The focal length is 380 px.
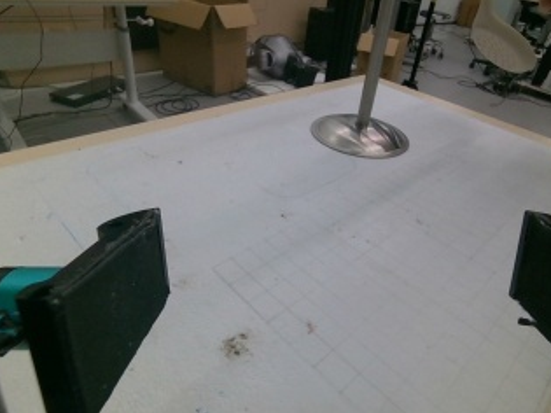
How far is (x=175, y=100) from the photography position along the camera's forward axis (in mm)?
2243

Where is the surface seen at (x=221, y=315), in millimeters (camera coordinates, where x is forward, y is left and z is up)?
(286, 40, -81)

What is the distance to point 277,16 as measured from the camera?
2960mm

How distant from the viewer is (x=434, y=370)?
0.847ft

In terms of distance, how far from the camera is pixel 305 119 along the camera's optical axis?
0.60m

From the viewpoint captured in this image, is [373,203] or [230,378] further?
[373,203]

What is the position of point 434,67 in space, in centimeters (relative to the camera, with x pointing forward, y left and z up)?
(345.9, -149.7, 130.8)

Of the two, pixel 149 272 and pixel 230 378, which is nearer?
pixel 149 272

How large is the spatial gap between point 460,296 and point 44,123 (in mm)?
2063

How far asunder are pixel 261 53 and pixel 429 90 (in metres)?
1.34

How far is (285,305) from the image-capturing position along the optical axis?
298mm

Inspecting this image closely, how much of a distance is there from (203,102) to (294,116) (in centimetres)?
177.4

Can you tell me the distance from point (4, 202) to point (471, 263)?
1.486 feet

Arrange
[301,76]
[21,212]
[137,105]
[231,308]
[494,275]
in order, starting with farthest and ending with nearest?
[301,76], [137,105], [21,212], [494,275], [231,308]

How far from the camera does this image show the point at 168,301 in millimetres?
295

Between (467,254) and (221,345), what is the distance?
25.1 cm

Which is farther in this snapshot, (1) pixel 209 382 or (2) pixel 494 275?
(2) pixel 494 275

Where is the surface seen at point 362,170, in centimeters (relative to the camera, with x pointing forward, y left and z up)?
(48.3, -11.3, 4.6)

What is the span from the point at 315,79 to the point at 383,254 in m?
2.39

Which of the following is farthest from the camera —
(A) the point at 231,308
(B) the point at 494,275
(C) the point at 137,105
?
(C) the point at 137,105

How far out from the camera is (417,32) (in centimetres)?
352.5

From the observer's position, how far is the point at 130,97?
6.581 feet

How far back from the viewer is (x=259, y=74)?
2676 mm
